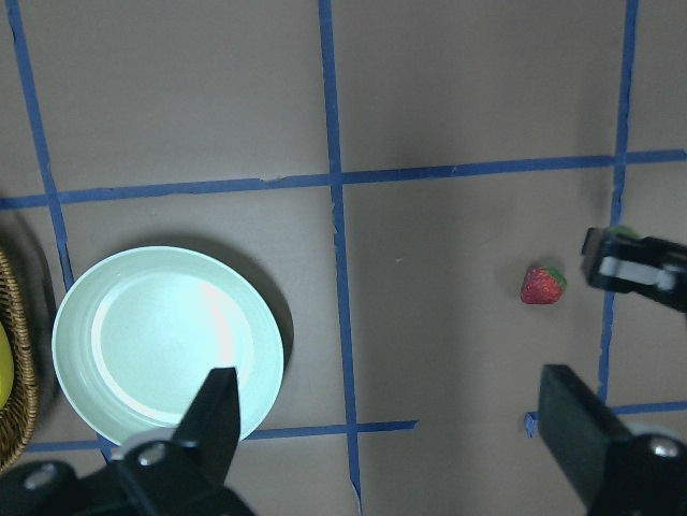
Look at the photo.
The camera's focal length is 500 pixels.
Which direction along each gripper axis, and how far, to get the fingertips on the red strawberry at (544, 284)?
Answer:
Using the gripper's own axes, the move from the fingertips to the red strawberry at (544, 284) is 5.6 inches to the right, 1.5 inches down and 10.1 inches forward.
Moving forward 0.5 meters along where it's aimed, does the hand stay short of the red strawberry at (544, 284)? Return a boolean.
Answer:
false
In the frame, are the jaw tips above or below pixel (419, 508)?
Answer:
In the frame, the jaw tips are above pixel (419, 508).
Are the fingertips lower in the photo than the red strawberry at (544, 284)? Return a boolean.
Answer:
True.
